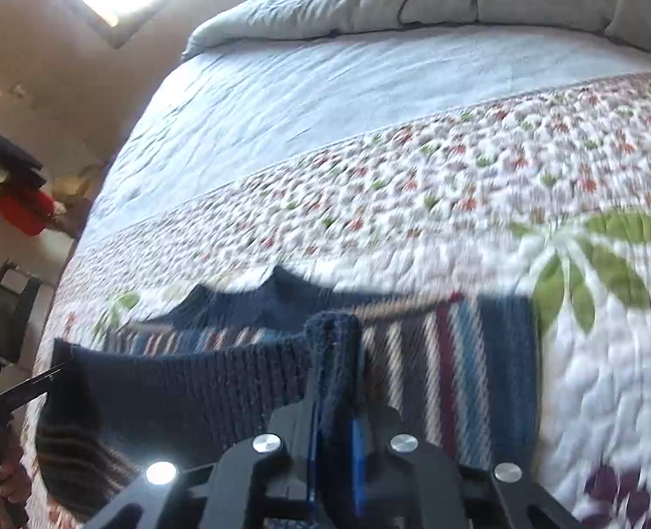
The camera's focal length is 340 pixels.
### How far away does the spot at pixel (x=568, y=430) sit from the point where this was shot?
roughly 13.4cm

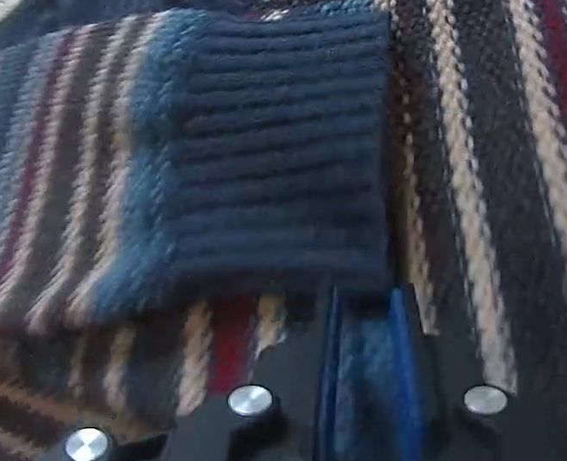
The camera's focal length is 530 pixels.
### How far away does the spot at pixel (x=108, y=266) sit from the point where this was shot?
roughly 16.1cm

